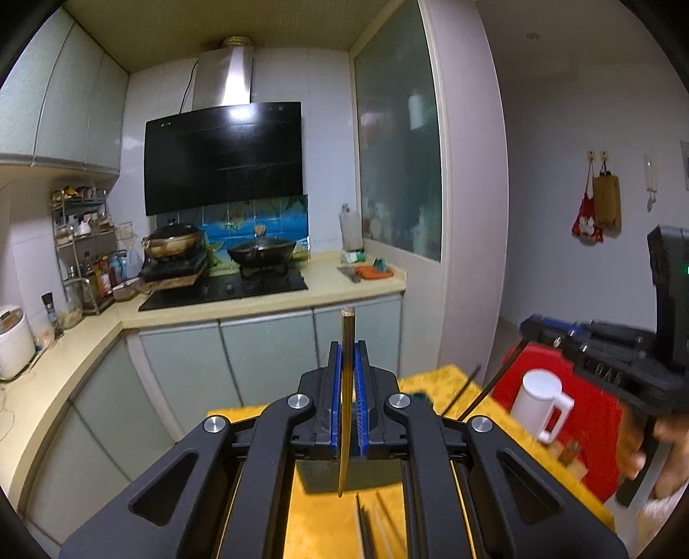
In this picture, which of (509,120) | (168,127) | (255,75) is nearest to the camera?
(168,127)

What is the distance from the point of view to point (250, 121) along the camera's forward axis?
3.541 ft

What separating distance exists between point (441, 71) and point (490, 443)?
3.162 feet

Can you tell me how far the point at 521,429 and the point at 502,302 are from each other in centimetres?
205.1

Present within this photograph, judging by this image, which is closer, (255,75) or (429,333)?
(429,333)

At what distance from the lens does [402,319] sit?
1146mm

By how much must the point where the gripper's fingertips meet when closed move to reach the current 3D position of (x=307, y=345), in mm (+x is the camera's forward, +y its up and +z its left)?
(910, -207, 145)

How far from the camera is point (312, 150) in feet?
4.432

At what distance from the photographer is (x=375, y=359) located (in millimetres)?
1169

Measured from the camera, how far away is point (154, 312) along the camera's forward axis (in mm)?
841

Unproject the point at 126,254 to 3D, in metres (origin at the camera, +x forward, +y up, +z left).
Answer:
(1.094, 0.172, 1.195)

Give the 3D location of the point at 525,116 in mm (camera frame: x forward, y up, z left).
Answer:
(1453, 1387, -1486)

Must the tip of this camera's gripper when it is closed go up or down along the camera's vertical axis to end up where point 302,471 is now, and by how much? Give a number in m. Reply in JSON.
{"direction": "down", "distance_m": 0.235}

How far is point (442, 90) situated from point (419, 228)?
520 millimetres

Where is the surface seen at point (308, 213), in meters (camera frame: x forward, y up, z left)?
(1.446, 0.407, 0.201)

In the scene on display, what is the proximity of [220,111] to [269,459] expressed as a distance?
1.451 meters

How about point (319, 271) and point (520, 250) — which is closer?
point (319, 271)

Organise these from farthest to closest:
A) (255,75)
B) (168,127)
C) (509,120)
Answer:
1. (509,120)
2. (255,75)
3. (168,127)

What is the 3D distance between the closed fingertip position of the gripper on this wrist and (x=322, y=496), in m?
0.385

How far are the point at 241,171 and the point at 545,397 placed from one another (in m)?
1.497

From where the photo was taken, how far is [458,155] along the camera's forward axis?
28.06 inches

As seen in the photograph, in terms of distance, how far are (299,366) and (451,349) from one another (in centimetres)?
60.9

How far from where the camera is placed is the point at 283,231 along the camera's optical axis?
4.697 feet

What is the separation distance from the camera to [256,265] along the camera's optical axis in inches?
43.07

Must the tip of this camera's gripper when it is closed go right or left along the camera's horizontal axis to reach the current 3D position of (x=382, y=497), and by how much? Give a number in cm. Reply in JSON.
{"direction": "right", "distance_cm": 6.4}

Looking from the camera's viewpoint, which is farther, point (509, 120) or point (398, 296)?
point (509, 120)

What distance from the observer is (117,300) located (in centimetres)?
95.1
